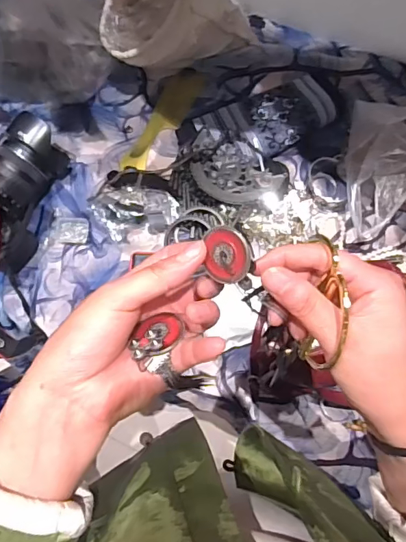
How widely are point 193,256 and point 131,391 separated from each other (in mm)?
84

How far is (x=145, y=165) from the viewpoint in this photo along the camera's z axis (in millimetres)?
696

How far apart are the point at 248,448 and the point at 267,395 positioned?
199mm

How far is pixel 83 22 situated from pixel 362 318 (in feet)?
2.055

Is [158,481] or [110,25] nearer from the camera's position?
[158,481]

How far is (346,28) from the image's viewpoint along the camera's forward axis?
28.57 inches

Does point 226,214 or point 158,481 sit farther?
point 226,214

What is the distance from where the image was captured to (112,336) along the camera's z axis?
26.5 centimetres

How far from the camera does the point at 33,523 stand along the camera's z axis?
9.96 inches

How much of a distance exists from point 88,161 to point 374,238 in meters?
0.426

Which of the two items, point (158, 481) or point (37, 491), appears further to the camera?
point (158, 481)

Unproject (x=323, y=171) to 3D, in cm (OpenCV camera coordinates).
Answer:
(17.7, -14.5, 68.0)

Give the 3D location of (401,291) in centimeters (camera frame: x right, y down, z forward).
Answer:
(11.2, 1.2, 26.0)

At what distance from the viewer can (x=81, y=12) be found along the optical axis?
0.710 metres

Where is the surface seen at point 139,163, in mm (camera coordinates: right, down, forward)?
(-92, -158, 696)

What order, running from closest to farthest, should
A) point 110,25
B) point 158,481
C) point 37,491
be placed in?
point 37,491 < point 158,481 < point 110,25

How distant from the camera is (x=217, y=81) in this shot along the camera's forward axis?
0.735 meters

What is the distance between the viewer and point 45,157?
638 mm

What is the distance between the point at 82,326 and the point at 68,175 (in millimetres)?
481

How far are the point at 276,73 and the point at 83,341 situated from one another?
2.006ft

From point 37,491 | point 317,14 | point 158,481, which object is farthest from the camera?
point 317,14

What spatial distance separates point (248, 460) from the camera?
1.309ft

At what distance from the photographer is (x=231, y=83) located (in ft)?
2.409
